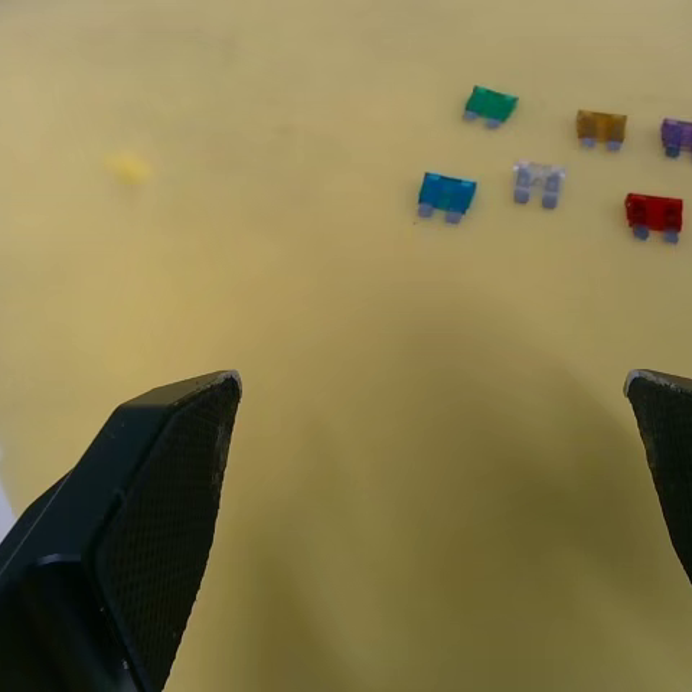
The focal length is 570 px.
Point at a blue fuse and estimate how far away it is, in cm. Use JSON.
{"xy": [443, 193], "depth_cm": 19.8}
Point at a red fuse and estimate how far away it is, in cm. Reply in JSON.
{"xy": [650, 212], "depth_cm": 19.1}
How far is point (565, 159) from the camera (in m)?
0.212
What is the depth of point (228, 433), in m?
0.098
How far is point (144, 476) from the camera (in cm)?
6.4
